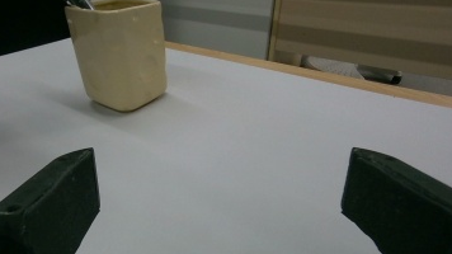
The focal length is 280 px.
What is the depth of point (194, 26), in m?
1.625
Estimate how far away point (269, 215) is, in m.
0.193
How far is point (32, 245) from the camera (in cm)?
6.1
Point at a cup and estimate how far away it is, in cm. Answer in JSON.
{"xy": [117, 31], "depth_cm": 26.3}
